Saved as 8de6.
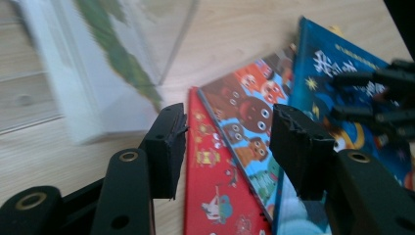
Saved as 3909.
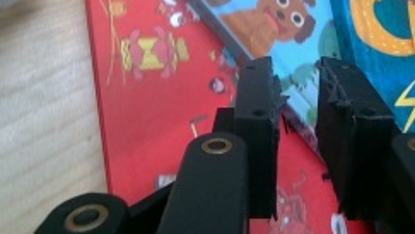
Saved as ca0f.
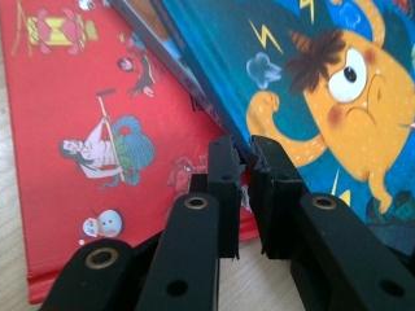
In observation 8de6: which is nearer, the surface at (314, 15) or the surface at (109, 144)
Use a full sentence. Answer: In the comparison between the surface at (314, 15) and the surface at (109, 144), the closer to the camera is the surface at (109, 144).
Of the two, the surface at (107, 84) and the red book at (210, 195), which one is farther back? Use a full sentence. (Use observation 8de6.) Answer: Depth comparison of the surface at (107, 84) and the red book at (210, 195): the farther is the red book at (210, 195).
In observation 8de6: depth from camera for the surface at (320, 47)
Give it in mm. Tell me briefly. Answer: The camera depth at the surface at (320, 47) is 297 millimeters.
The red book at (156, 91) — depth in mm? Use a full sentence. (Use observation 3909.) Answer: The camera is separated from the red book at (156, 91) by 140 millimeters.
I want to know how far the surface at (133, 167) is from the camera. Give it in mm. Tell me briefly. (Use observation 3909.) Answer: The surface at (133, 167) sits 134 millimeters from the camera.
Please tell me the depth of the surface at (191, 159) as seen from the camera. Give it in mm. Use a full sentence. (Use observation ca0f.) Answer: As far as I can tell, the surface at (191, 159) is 121 millimeters from the camera.
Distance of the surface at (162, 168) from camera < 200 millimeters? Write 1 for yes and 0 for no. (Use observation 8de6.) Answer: 1
